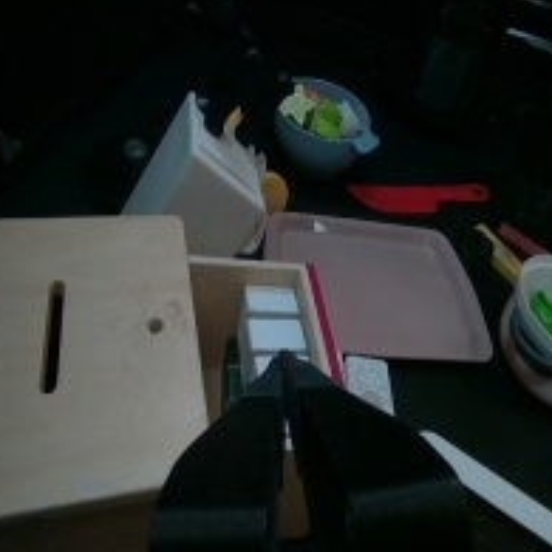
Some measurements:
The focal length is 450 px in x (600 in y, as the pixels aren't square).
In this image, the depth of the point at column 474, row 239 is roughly 55.2 centimetres.
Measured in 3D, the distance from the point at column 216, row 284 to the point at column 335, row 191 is 30.4 centimetres.
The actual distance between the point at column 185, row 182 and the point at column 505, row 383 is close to 34.1 centimetres.
